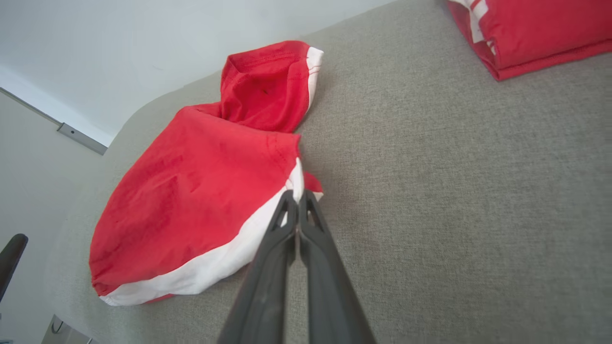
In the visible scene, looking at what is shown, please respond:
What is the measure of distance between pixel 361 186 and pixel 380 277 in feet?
0.177

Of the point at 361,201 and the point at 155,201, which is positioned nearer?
the point at 361,201

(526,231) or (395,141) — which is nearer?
(526,231)

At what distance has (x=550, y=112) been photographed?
134mm

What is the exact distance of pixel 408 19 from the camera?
225mm

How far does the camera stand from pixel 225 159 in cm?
19.2

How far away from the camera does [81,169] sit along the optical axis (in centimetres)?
76.7

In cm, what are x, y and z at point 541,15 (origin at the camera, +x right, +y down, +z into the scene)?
(14.7, -9.7, 13.7)

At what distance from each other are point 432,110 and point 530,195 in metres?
0.075

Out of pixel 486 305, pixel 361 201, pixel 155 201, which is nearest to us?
pixel 486 305

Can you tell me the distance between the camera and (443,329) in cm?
10.7

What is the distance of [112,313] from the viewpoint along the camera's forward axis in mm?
218

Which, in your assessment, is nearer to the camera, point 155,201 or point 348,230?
point 348,230

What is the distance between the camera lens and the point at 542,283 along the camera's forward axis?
10.1 centimetres

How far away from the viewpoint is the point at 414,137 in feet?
0.510

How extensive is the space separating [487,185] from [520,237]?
0.030 m

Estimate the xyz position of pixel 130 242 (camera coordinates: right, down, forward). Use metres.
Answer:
(-0.150, 0.062, 0.198)

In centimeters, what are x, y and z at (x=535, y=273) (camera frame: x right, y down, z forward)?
(10.6, 4.7, 10.3)

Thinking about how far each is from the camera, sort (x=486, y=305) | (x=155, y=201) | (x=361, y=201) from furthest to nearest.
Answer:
1. (x=155, y=201)
2. (x=361, y=201)
3. (x=486, y=305)

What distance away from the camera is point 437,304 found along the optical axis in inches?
4.39

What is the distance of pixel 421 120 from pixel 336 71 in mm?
97

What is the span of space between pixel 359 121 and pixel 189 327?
202 mm

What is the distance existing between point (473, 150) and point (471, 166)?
12 millimetres
